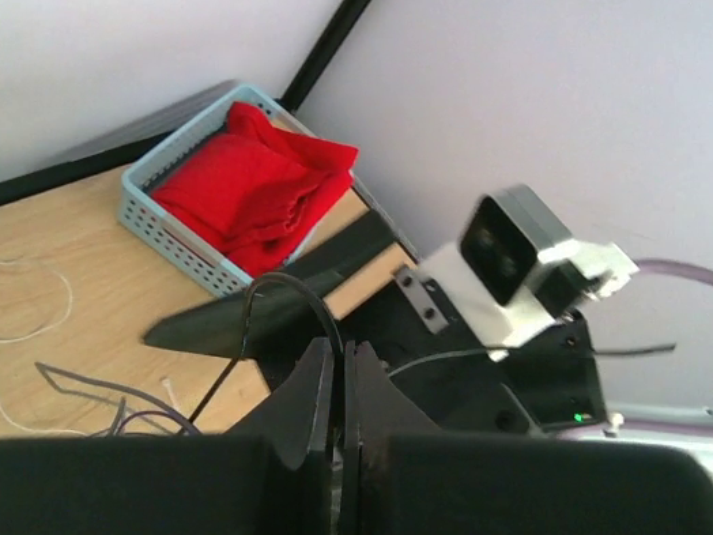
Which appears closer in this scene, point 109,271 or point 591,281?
point 591,281

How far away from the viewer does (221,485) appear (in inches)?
1.24

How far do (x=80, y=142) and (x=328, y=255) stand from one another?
0.54 m

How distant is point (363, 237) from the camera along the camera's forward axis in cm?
26.4

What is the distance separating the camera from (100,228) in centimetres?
62.2

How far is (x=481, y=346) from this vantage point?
0.24 metres

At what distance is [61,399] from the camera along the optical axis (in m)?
0.51

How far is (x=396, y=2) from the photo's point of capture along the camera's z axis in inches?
32.38

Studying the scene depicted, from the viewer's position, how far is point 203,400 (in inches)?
22.37

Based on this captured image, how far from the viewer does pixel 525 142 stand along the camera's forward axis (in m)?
0.80

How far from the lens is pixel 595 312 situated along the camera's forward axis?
2.812 feet

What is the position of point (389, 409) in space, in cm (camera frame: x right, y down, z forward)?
(0.6, 2.4, 9.1)

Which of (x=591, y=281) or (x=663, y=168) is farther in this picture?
(x=663, y=168)

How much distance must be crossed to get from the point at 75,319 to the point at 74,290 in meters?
0.03

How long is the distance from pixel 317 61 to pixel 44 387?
26.41 inches

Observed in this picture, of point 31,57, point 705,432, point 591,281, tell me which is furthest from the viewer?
point 31,57

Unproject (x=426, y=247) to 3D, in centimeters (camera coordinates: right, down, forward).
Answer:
(12.7, -3.6, 97.9)

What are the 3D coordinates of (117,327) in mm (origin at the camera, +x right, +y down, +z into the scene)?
(-263, 66, 575)

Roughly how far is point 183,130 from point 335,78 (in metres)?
0.36

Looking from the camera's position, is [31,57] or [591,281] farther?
[31,57]

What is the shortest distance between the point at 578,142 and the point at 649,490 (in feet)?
2.66

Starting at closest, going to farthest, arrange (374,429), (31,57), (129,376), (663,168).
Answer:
(374,429) < (31,57) < (129,376) < (663,168)

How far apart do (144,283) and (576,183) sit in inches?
24.00
